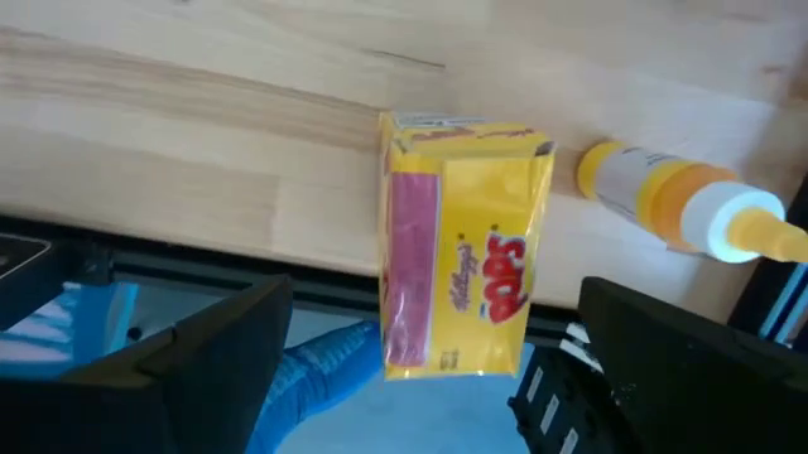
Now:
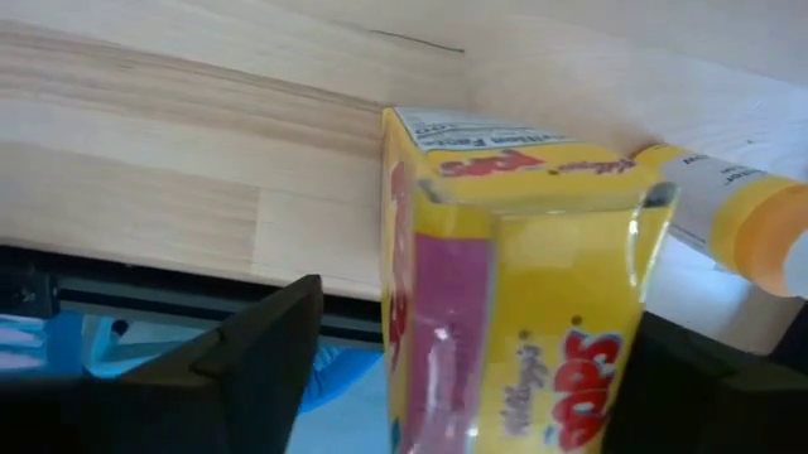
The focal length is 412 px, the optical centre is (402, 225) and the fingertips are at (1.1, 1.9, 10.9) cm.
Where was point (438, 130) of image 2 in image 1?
[416, 118]
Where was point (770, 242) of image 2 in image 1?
[672, 205]
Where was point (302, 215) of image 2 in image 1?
[314, 200]
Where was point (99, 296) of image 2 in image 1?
[146, 269]
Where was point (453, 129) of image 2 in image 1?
[426, 117]
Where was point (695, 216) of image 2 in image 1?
[626, 191]
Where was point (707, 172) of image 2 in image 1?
[637, 158]
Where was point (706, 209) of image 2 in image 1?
[633, 185]
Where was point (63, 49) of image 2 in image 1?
[132, 68]
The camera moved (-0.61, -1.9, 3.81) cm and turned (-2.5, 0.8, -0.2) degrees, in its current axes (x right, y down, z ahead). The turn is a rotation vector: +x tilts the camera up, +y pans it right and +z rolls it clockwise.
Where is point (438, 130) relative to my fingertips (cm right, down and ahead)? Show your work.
Match in image 1: (416, 118)
Lens distortion: small
Without the rotation = (416, 118) rotated by (2.5, -0.8, 0.2) degrees = (411, 99)
Disparity in y = 99 − 130 = -31 px
Pixels from centre = 99 − 225 = -126 px
Depth = (focal length × move down − pixels from centre × move ahead) / disparity = (412 × (-1.9) − (-126) × 3.81) / (-31) = (-782.8 − (-480.06)) / (-31) = -302.74 / (-31) = 9.8 cm
Right of the camera = (x − centre x) × depth / focal length = (438 − 402) × 9.8 / 412 = 0.9 cm
Down from the camera = (y − centre y) × depth / focal length = (130 − 225) × 9.8 / 412 = -2.3 cm
From the fingertips = (right, down, depth) − fingertips = (0.9, -2.3, 9.8) − (1.1, 1.9, 10.9) = (-0.2, -4.2, -1.1) cm
Would the fingertips close on that exact spot? no
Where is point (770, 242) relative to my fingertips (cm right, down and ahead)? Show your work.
Match in image 1: (672, 205)
Lens distortion: small
Without the rotation = (672, 205) rotated by (2.5, -0.8, 0.2) degrees = (665, 188)
Disparity in x = 665 − 770 = -105 px
Pixels from centre = 665 − 402 = 263 px
Depth = (focal length × move right − pixels from centre × move ahead) / disparity = (412 × (-0.61) − 263 × 3.81) / (-105) = (-251.32 − 1002.03) / (-105) = -1253.35 / (-105) = 11.9 cm
Right of the camera ≈ 10.8 cm
Down from the camera ≈ 0.5 cm
From the fingertips = (right, down, depth) − fingertips = (10.8, 0.5, 11.9) − (1.1, 1.9, 10.9) = (9.7, -1.4, 1.0) cm
Would the fingertips close on that exact spot? no
